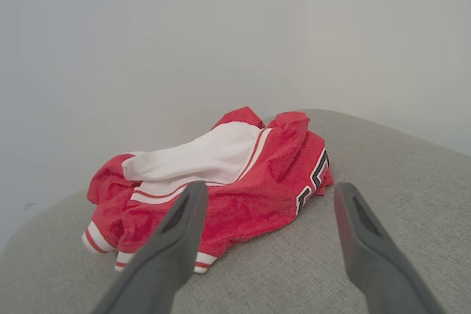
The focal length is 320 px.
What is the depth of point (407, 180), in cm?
33.6
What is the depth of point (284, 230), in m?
0.298
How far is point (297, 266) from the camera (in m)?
0.257
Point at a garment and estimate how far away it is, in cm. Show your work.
Location: (259, 163)
Edges: (84, 243), (324, 150)
Size in the image = sqrt((324 - 84)^2 + (243 - 150)^2) = 257 px
Real size: about 23.9 cm
Distance from the camera = focal length * real size / size in the image = 320 * 23.9 / 257 = 29.8 cm
